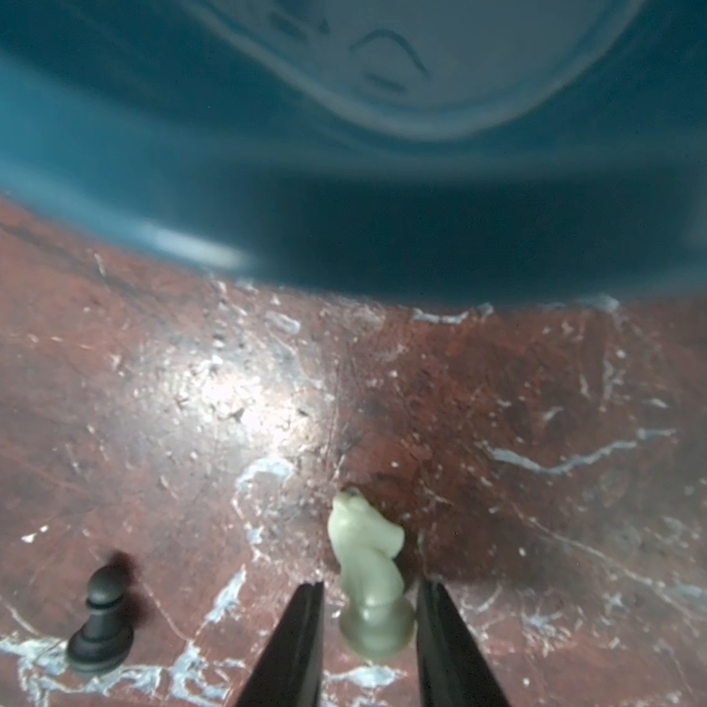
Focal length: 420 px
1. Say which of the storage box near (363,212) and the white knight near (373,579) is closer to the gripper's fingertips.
white knight
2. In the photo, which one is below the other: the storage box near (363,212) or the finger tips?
the finger tips
